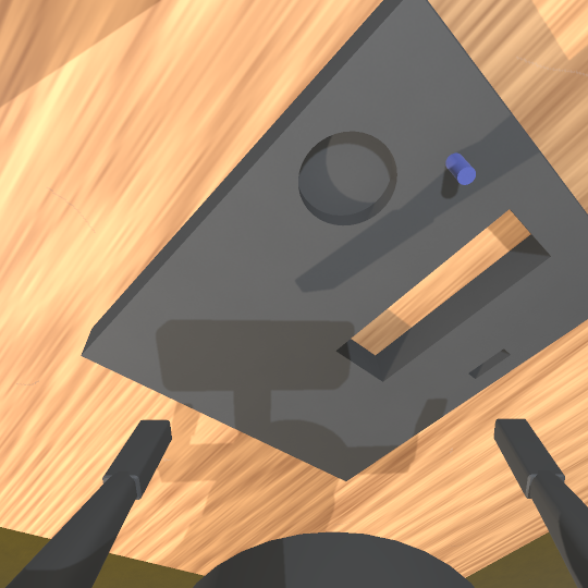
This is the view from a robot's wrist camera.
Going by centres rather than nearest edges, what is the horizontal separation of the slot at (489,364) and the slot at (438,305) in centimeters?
About 5 centimetres
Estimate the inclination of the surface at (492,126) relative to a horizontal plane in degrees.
About 0 degrees
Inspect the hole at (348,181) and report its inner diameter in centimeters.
About 3 centimetres
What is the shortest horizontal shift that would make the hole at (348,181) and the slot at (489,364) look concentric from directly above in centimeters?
About 11 centimetres
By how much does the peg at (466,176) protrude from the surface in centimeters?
About 1 centimetre
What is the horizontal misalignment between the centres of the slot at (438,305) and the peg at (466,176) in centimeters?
About 6 centimetres
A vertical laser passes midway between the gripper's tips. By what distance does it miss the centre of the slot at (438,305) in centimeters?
About 5 centimetres
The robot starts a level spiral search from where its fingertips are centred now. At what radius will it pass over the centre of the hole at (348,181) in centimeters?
About 6 centimetres
